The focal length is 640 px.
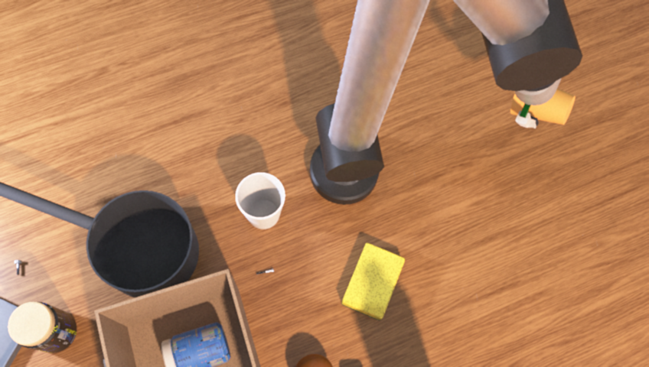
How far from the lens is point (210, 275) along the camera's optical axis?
0.953m

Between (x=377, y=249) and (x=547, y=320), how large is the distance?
32.1 centimetres

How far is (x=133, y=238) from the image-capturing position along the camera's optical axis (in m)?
1.137

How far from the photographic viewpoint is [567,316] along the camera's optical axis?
1.123m

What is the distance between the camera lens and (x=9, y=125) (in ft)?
3.952

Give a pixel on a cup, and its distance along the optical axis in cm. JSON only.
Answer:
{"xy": [260, 199], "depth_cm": 116.5}

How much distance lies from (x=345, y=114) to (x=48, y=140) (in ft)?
2.031

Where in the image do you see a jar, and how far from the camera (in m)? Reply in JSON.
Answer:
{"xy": [42, 327], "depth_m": 0.973}

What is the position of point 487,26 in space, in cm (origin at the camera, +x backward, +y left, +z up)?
(-68.0, -17.2, 16.6)

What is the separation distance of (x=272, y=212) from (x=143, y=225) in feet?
0.753

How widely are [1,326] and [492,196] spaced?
2.913 ft

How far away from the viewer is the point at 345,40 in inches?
50.83

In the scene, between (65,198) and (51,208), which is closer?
(51,208)

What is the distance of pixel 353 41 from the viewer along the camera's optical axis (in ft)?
2.473

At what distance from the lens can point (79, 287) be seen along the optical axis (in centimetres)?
110.9

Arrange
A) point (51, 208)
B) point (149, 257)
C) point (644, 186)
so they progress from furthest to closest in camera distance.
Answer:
point (644, 186), point (149, 257), point (51, 208)

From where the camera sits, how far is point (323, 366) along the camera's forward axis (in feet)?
3.350

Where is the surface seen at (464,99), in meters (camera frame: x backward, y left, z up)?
(-1.257, -0.275, 0.165)

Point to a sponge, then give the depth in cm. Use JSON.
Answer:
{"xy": [373, 281], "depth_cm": 110.0}
